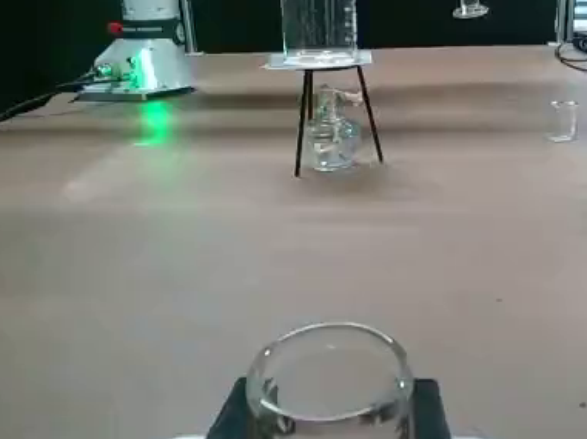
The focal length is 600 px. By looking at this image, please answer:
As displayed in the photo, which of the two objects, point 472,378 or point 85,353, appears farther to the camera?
point 85,353

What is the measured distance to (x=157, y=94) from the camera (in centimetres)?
123.3

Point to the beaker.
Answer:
[319, 5]

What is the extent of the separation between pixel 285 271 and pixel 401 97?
2.309 ft

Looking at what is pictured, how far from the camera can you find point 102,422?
13.63 inches

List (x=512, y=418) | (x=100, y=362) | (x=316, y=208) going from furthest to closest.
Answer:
(x=316, y=208) → (x=100, y=362) → (x=512, y=418)

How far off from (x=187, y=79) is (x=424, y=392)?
122.1 centimetres

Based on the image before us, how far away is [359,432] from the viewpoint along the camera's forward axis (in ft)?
0.418

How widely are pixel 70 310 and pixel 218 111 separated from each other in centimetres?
66.8

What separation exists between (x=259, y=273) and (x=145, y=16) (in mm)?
875

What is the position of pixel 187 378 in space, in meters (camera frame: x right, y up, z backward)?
(-0.063, -0.096, -0.376)

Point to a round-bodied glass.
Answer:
(332, 139)

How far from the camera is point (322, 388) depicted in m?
0.147

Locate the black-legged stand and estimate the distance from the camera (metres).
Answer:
[305, 113], 0.710 metres

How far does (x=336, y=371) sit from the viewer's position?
148mm

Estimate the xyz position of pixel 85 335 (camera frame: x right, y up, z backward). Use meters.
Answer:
(-0.140, -0.079, -0.432)

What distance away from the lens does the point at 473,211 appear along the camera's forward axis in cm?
57.5

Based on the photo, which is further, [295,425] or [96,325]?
[96,325]

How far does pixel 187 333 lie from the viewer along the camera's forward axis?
0.421 m

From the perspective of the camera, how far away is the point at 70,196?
2.326 feet
